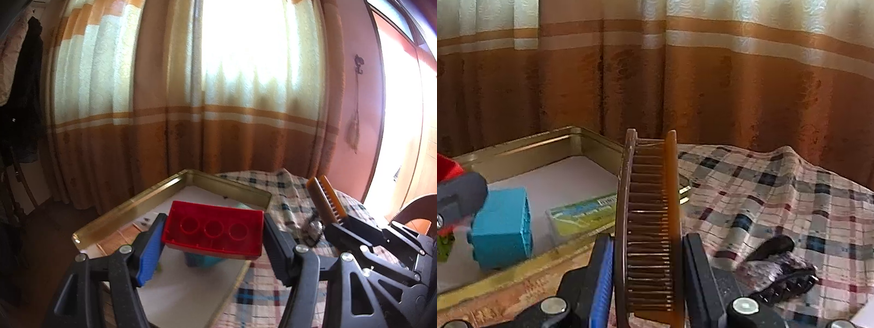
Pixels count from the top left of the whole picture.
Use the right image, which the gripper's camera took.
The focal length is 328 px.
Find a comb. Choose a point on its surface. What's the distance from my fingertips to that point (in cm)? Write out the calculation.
Where the fingertips would meet: at (647, 249), depth ≈ 12.9 cm
Comb: at (649, 243), depth ≈ 11.3 cm
Ahead = object depth − fingertip depth = 11.3 − 12.9 = -1.6 cm
Right of the fingertips ≈ 0.0 cm
Down from the fingertips ≈ -0.6 cm
Straight-line distance = √(ahead² + right² + down²) = √((-1.6)² + 0.0² + (-0.6)²) = 1.7 cm
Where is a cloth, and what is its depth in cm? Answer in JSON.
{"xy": [855, 218], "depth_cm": 30.8}
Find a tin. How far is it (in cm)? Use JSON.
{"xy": [534, 149], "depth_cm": 37.9}
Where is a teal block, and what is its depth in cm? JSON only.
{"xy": [500, 225], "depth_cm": 20.8}
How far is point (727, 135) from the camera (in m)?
0.71
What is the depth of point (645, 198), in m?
0.13
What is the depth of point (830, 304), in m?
0.21
